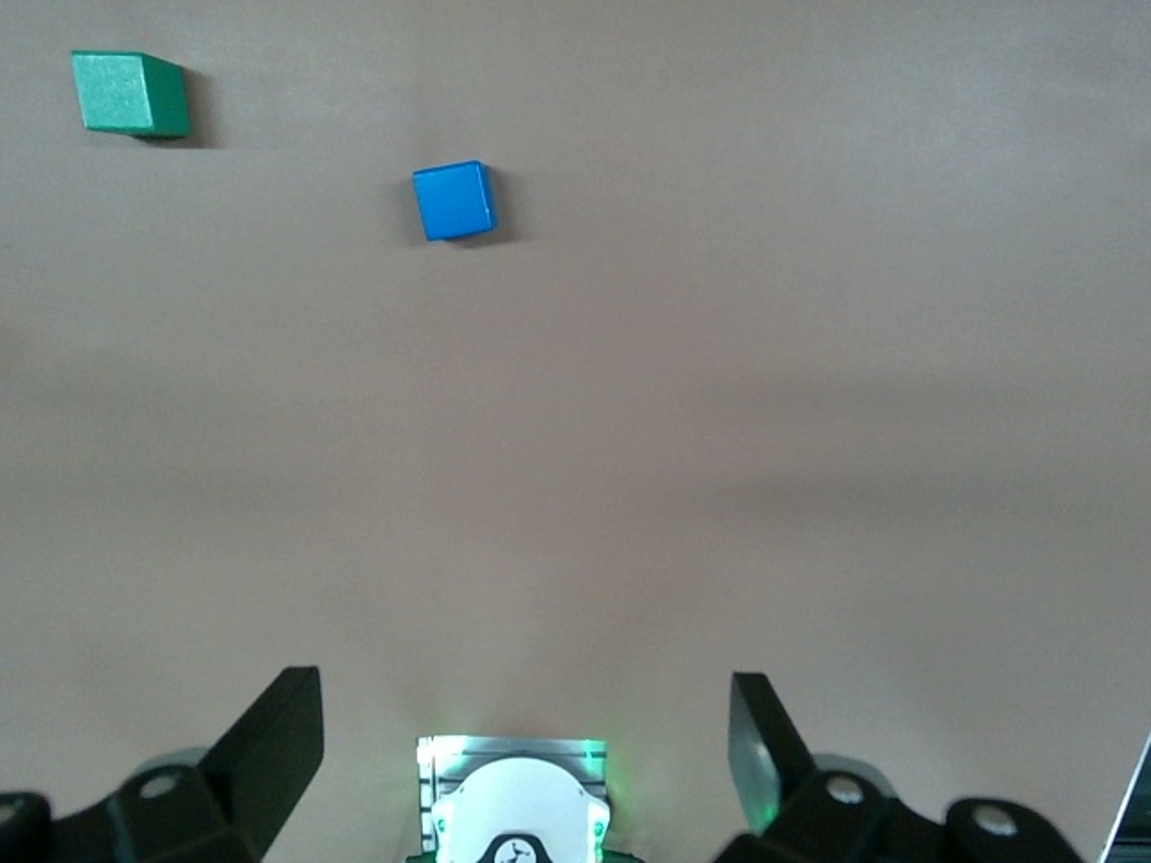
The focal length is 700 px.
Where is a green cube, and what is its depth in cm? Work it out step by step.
Location: (126, 92)
Opposite edges: (131, 53), (131, 135)
Apparent size = 135 - 53 = 82 px
Actual size ~ 5.3 cm
Distance from the camera = focal length * actual size / apparent size = 700 * 5.3 / 82 = 45.2 cm
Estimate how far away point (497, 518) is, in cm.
63.7
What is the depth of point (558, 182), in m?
0.55
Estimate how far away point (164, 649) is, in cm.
67.7
